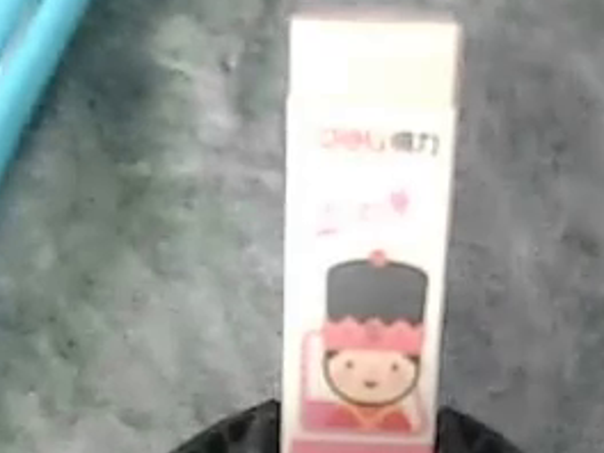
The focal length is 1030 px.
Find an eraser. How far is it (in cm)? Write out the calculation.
Pixel: (376, 76)
Endpoints: (285, 292), (443, 300)
Size in the image = sqrt((443 - 285)^2 + (300 - 292)^2) = 158 px
Real size ≈ 1.7 cm
Distance = focal length * real size / size in the image = 1030 * 1.7 / 158 = 11.1 cm
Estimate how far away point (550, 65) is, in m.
0.15
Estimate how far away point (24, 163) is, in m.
0.15
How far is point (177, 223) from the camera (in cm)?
15.0
